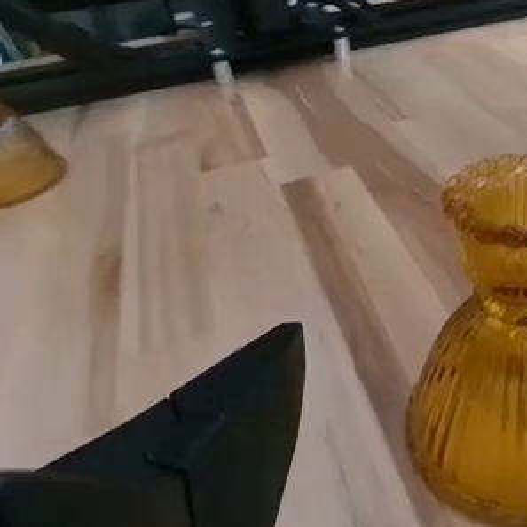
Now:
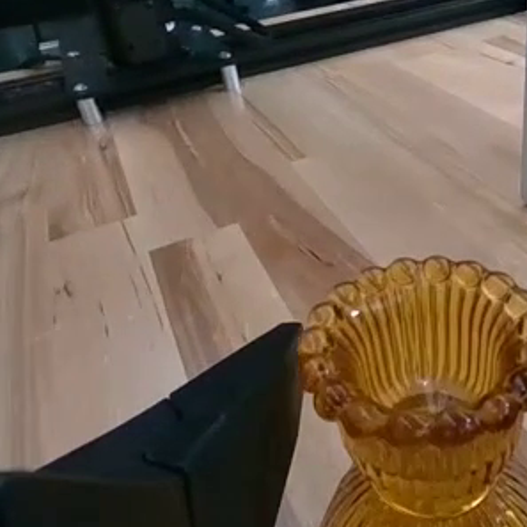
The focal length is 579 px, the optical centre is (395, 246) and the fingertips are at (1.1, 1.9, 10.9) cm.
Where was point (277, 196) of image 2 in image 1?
[383, 147]
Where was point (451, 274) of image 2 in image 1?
out of view
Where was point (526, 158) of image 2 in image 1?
out of view
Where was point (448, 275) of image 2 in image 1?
out of view
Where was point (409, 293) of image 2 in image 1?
[513, 178]
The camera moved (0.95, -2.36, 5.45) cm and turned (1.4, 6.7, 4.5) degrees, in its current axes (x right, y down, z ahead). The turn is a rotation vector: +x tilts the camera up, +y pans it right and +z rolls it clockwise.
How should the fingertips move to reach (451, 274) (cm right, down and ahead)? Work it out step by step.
Match in image 1: out of view, so can't triangulate
Depth ≈ 9.4 cm
Right of the camera = (x − centre x) × depth / focal length = (451 − 395) × 9.4 / 579 = 0.9 cm
Down from the camera = (y − centre y) × depth / focal length = (274 − 246) × 9.4 / 579 = 0.5 cm
From the fingertips = (right, down, depth) − fingertips = (0.9, 0.5, 9.4) − (1.1, 1.9, 10.9) = (-0.2, -1.4, -1.5) cm
Between the fingers? no
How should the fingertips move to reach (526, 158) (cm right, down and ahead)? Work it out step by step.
Match in image 1: out of view, so can't triangulate
Depth ≈ 26.5 cm
Right of the camera = (x − centre x) × depth / focal length = (526 − 395) × 26.5 / 579 = 6.0 cm
Down from the camera = (y − centre y) × depth / focal length = (158 − 246) × 26.5 / 579 = -4.0 cm
From the fingertips = (right, down, depth) − fingertips = (6.0, -4.0, 26.5) − (1.1, 1.9, 10.9) = (4.9, -5.9, 15.6) cm
Between the fingers? no
